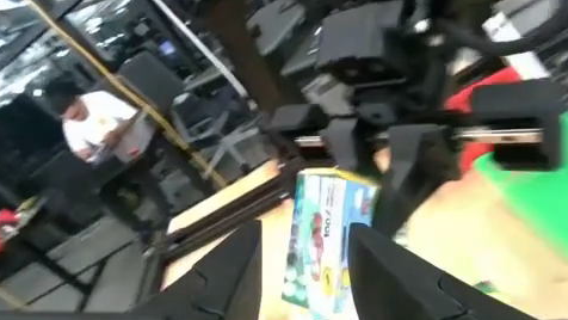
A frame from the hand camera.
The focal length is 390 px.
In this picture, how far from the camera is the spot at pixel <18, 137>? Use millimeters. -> around 3161 millimeters
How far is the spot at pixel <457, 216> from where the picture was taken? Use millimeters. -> around 504 millimeters
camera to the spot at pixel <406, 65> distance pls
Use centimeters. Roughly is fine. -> around 23 centimeters
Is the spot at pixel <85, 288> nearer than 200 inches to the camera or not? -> yes
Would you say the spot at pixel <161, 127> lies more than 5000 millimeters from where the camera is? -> no
